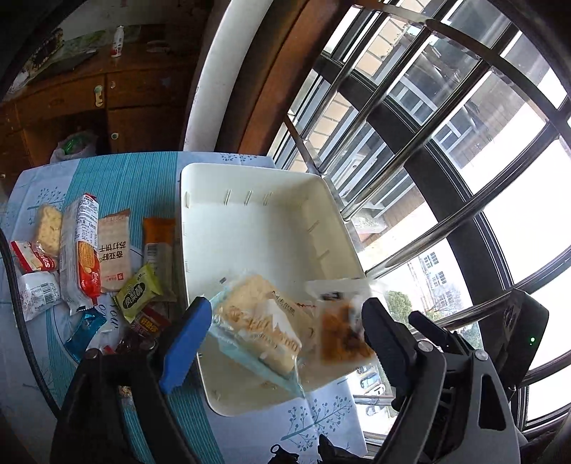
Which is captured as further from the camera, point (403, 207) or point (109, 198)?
point (403, 207)

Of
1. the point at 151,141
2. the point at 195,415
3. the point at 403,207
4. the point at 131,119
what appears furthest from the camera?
the point at 403,207

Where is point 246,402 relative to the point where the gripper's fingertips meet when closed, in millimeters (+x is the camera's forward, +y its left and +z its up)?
(58, 41, -139)

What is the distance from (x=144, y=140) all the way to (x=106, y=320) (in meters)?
0.806

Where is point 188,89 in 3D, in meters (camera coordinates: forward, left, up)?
(0.594, 0.342, 0.550)

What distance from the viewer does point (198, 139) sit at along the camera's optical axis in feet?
1.977

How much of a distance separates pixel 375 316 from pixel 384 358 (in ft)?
0.074

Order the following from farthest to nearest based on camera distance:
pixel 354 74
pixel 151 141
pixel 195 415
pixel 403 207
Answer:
pixel 403 207 → pixel 151 141 → pixel 354 74 → pixel 195 415

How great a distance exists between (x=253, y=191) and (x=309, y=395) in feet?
1.137

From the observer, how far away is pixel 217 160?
16.61 inches

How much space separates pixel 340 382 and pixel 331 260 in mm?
210

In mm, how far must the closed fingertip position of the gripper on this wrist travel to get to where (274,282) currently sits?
214

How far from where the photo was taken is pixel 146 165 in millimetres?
345

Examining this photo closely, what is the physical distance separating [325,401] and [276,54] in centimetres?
70.3

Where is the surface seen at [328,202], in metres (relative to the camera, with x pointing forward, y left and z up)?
(0.373, -0.077, 0.069)

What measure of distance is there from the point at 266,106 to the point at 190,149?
11.11 inches

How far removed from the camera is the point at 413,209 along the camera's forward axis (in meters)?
1.326

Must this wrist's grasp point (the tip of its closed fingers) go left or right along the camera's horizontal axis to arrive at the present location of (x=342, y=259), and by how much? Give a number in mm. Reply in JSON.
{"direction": "right", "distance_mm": 95}

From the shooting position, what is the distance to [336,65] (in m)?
0.364

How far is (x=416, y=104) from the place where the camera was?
0.962ft

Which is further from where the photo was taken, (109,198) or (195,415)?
(109,198)

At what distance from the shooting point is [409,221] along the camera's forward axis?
4.582 feet

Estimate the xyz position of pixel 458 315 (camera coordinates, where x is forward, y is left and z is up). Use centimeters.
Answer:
(19.9, -22.0, -9.2)

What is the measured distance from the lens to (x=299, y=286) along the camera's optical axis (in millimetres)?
358

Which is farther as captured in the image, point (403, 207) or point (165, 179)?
point (403, 207)

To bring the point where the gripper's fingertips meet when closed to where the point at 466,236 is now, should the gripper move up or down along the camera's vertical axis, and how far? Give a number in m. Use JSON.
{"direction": "up", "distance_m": 0.042}

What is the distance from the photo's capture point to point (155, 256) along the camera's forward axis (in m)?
0.265
